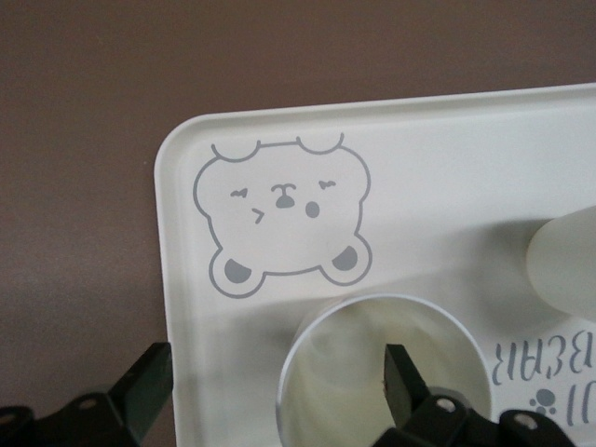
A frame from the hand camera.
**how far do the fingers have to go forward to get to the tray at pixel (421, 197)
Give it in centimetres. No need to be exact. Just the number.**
6

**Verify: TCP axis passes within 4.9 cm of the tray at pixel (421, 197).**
Nope

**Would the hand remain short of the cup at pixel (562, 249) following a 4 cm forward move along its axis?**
Nope

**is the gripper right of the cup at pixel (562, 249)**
Nope

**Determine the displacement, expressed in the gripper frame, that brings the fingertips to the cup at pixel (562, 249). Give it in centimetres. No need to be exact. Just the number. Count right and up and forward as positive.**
(15, 5, 3)

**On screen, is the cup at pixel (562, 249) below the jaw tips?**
Nope

